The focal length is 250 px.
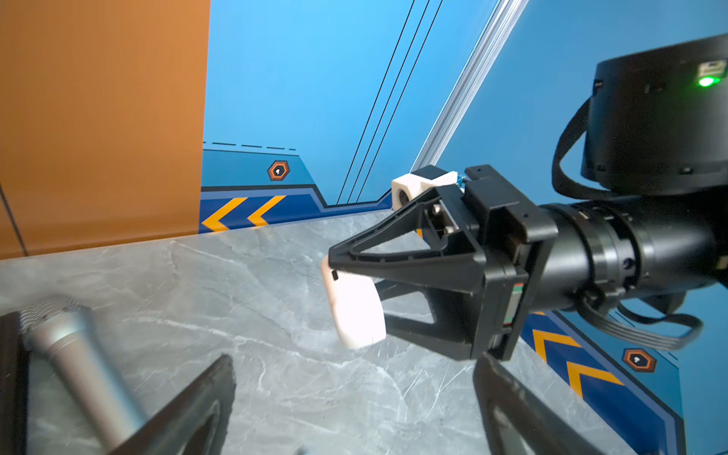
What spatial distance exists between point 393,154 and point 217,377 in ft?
2.212

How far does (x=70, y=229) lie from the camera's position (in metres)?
0.357

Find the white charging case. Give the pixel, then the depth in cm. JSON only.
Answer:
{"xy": [357, 315], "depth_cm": 14.5}

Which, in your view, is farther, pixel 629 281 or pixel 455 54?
pixel 455 54

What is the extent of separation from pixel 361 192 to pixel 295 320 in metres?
0.398

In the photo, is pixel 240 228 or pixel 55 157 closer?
pixel 55 157

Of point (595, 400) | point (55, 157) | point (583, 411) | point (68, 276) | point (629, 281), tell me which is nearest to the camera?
point (629, 281)

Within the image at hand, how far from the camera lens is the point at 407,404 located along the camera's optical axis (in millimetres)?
370

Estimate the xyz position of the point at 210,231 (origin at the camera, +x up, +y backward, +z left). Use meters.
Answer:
(-0.017, -0.495, 0.280)

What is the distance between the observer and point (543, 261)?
0.373 ft

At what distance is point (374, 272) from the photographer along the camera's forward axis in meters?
0.134

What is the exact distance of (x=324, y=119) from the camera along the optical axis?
502 mm

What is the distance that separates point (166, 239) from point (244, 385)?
0.264m

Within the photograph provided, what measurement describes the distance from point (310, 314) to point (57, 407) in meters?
0.275

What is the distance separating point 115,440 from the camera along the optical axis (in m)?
0.220

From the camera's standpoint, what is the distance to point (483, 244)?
5.05 inches

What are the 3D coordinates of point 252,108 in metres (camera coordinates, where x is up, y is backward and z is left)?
(0.170, -0.406, 0.163)

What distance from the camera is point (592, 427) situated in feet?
1.541
